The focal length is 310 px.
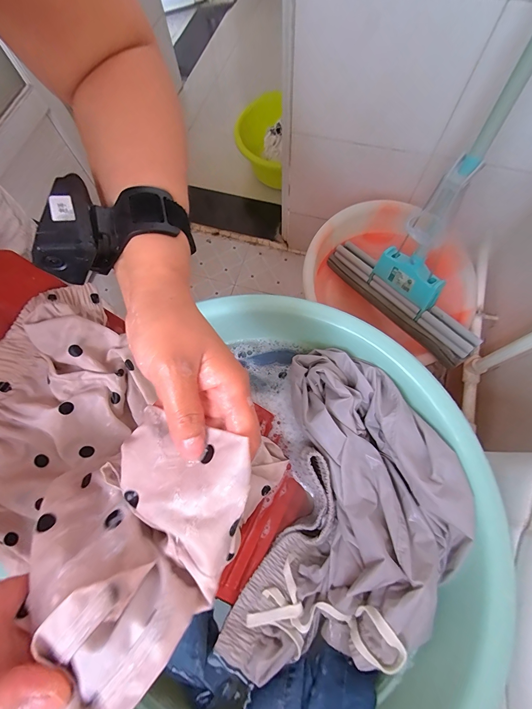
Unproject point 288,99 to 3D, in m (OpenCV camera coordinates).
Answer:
(0.050, -0.572, 0.686)

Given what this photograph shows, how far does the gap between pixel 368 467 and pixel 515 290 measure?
26.21 inches

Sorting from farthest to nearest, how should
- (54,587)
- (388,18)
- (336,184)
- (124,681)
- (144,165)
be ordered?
(336,184) > (388,18) > (144,165) > (54,587) > (124,681)

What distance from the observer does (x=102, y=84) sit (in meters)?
0.207

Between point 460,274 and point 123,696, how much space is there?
2.631ft

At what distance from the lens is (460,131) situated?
70.6 centimetres

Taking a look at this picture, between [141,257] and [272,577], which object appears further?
[272,577]

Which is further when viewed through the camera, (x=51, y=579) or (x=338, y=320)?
(x=338, y=320)

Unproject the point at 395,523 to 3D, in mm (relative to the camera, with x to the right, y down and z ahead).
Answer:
(130, 169, 306)

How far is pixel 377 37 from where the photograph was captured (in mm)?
593

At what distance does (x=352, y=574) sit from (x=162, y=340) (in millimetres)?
300

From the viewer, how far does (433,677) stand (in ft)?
0.918

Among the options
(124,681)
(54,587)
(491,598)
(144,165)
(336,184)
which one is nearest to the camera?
(124,681)

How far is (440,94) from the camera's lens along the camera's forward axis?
0.610 metres

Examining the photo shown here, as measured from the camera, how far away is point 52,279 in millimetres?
317

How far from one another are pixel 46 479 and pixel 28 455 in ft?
0.089

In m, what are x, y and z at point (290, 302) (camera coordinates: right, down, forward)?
(0.030, -0.065, 0.378)

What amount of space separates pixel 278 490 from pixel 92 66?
412 mm

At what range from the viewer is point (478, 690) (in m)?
0.258

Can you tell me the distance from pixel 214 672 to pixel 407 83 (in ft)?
3.315

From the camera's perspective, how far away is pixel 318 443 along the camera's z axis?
0.337 meters

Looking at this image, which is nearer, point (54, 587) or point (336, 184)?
point (54, 587)

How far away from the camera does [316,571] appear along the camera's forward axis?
0.317 meters
